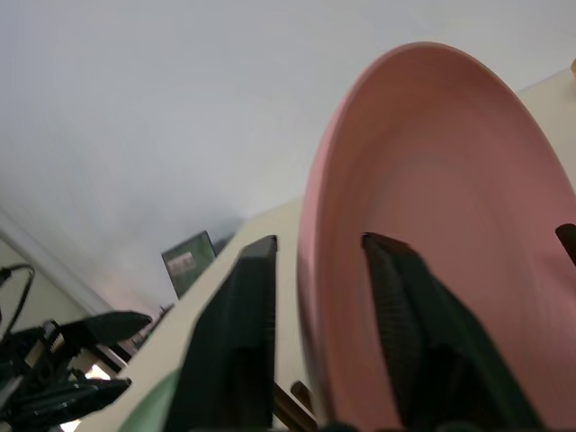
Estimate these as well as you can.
the spot at pixel [530, 130] depth (from camera)	17.9 cm
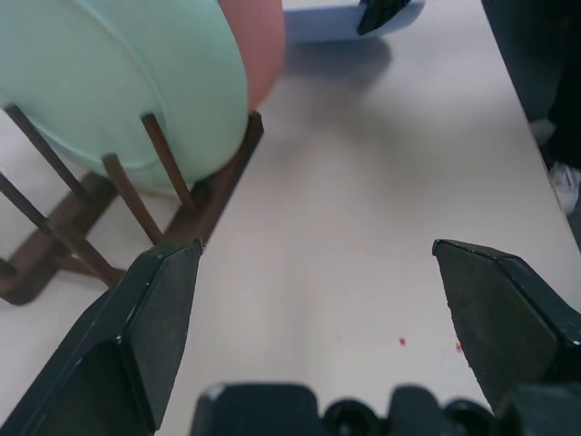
the spot at pixel [501, 171] depth (from camera)	25.6 cm
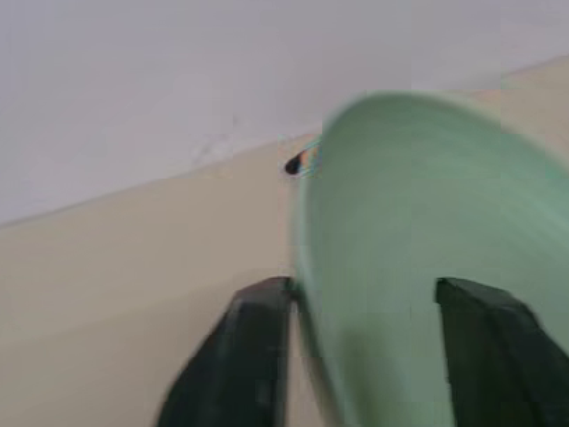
the spot at pixel [402, 229] depth (from camera)	17.2 cm
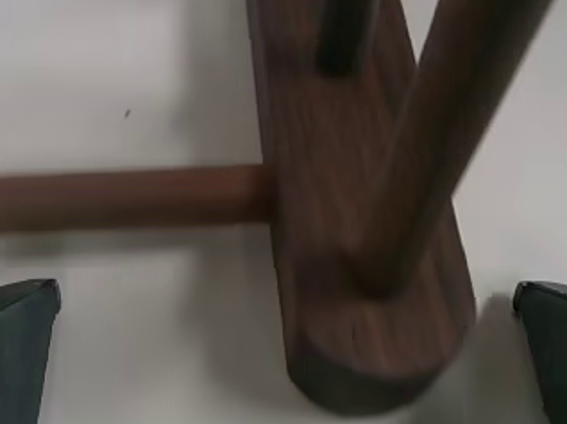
the spot at pixel [378, 281] depth (from camera)	8.9 cm
